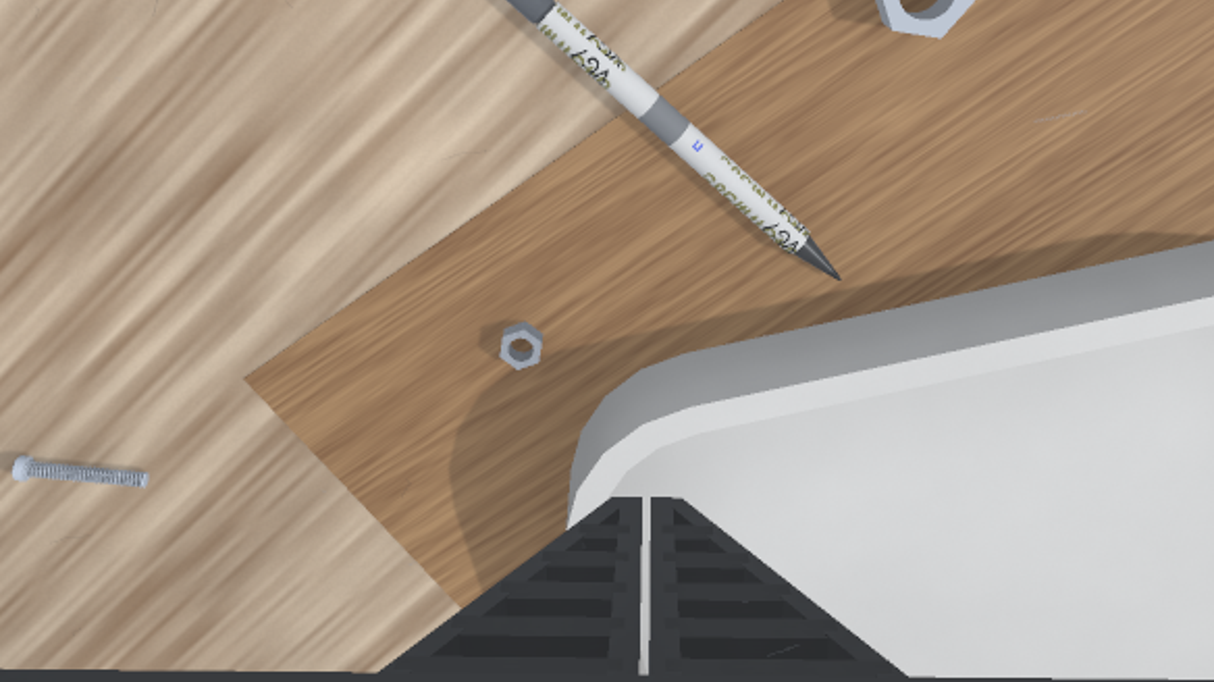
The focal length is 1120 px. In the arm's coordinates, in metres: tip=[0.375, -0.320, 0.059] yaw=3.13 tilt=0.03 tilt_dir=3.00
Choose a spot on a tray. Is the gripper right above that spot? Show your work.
Tray: pixel (1023, 470)
Spot straight below the gripper: (635, 181)
Offset right in the picture ~ 0.102 m
Offset up in the picture ~ -0.078 m
Picture right, in the arm's axes = (cos(yaw), sin(yaw)) = (cos(3.13), sin(3.13)) = (-1.000, 0.012)
Picture up, in the arm's axes = (-sin(yaw), cos(yaw)) = (-0.012, -1.000)
Move = offset right * picture right + offset up * picture up = 0.102 * (-1.000, 0.012) + (-0.078) * (-0.012, -1.000) = (-0.101, 0.079) m
New position = tip + move = (0.375, -0.320) + (-0.101, 0.079) = (0.274, -0.241) m
Distance to move = sqrt((-0.101)**2 + 0.079**2) = 0.128 m
Lined up (within 0.02 m)? 0.128 >= 0.02, so no
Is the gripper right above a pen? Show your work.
Pen: pixel (662, 119)
Spot straight below the gripper: (635, 181)
Offset right in the picture ~ 0.006 m
Offset up in the picture ~ 0.017 m
Picture right, in the arm's axes = (cos(yaw), sin(yaw)) = (cos(3.13), sin(3.13)) = (-1.000, 0.012)
Picture up, in the arm's axes = (-sin(yaw), cos(yaw)) = (-0.012, -1.000)
Move = offset right * picture right + offset up * picture up = 0.006 * (-1.000, 0.012) + 0.017 * (-0.012, -1.000) = (-0.006, -0.017) m
New position = tip + move = (0.375, -0.320) + (-0.006, -0.017) = (0.369, -0.337) m
Distance to move = sqrt((-0.006)**2 + (-0.017)**2) = 0.018 m
Lined up (within 0.02 m)? 0.018 < 0.02, so yes
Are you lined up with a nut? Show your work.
Nut: pixel (520, 356)
Spot straight below the gripper: (635, 181)
Offset right in the picture ~ -0.027 m
Offset up in the picture ~ -0.045 m
Picture right, in the arm's axes = (cos(yaw), sin(yaw)) = (cos(3.13), sin(3.13)) = (-1.000, 0.012)
Picture up, in the arm's axes = (-sin(yaw), cos(yaw)) = (-0.012, -1.000)
Move = offset right * picture right + offset up * picture up = -0.027 * (-1.000, 0.012) + (-0.045) * (-0.012, -1.000) = (0.028, 0.045) m
New position = tip + move = (0.375, -0.320) + (0.028, 0.045) = (0.403, -0.275) m
Distance to move = sqrt(0.028**2 + 0.045**2) = 0.053 m
Lined up (within 0.02 m)? 0.053 >= 0.02, so no
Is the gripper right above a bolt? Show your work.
Bolt: pixel (75, 473)
Spot straight below the gripper: (635, 181)
Offset right in the picture ~ -0.140 m
Offset up in the picture ~ -0.077 m
Picture right, in the arm's axes = (cos(yaw), sin(yaw)) = (cos(3.13), sin(3.13)) = (-1.000, 0.012)
Picture up, in the arm's axes = (-sin(yaw), cos(yaw)) = (-0.012, -1.000)
Move = offset right * picture right + offset up * picture up = -0.140 * (-1.000, 0.012) + (-0.077) * (-0.012, -1.000) = (0.141, 0.075) m
New position = tip + move = (0.375, -0.320) + (0.141, 0.075) = (0.516, -0.245) m
Distance to move = sqrt(0.141**2 + 0.075**2) = 0.160 m
Lined up (within 0.02 m)? 0.160 >= 0.02, so no
